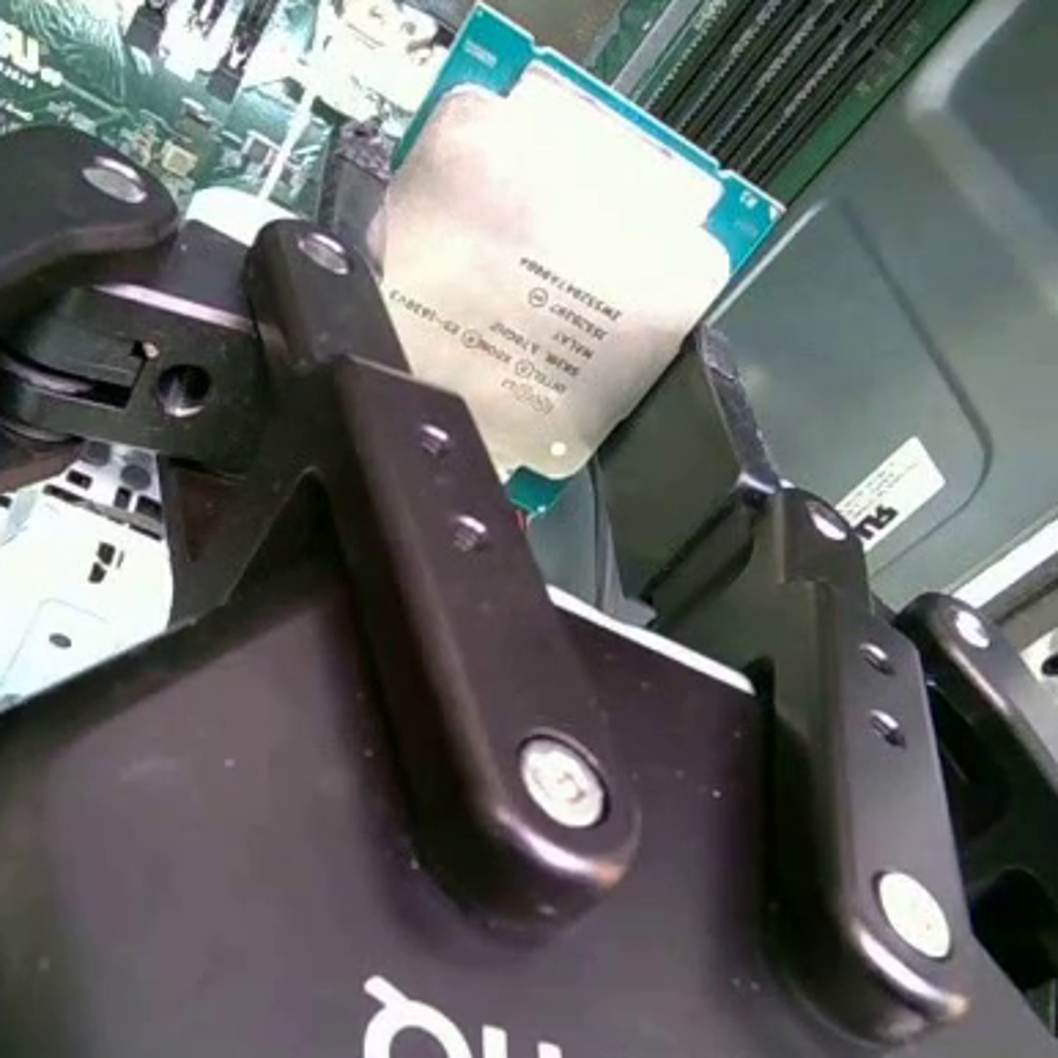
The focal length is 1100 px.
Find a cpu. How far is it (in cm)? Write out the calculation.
Pixel: (579, 245)
Opposite edges: (392, 178), (668, 367)
Span in pixels = √((668 - 392)² + (367 - 178)²) = 335 px
Actual span ≈ 4.1 cm
Depth = focal length × actual span / span in pixels = 1100 × 4.1 / 335 = 13.5 cm
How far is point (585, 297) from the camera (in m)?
0.13
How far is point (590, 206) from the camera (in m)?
0.13
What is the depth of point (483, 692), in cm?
6.3
